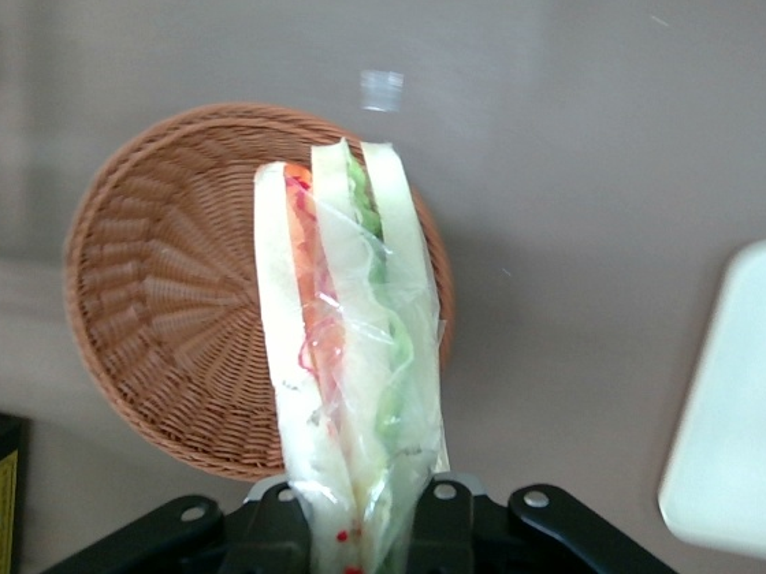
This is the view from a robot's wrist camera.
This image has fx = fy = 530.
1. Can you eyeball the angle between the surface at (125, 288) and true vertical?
31°
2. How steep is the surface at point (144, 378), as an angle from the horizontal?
62°
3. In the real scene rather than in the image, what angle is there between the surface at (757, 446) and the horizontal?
1°
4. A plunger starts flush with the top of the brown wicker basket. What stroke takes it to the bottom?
50 millimetres
